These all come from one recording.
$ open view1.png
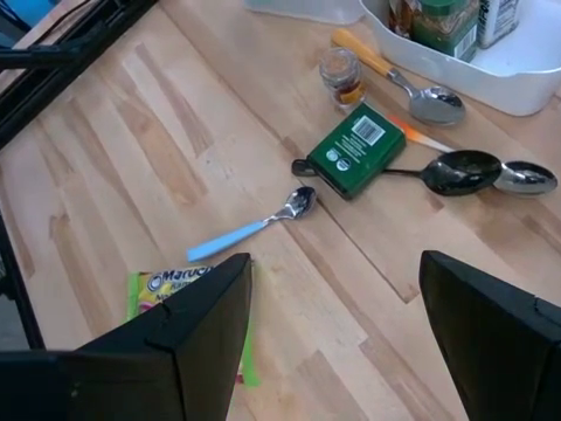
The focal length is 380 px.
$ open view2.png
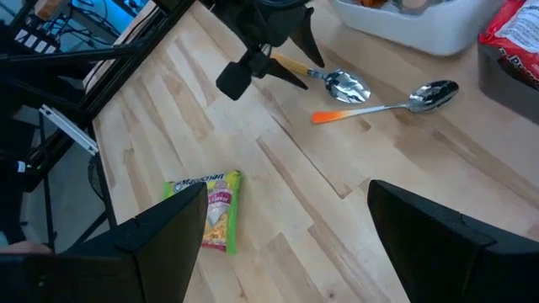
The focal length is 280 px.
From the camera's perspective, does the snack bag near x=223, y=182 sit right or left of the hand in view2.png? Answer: left
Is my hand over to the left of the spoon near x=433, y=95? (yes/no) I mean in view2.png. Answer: yes
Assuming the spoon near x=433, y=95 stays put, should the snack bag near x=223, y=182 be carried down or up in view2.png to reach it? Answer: up
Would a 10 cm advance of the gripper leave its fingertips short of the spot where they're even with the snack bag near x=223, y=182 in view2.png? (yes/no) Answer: yes
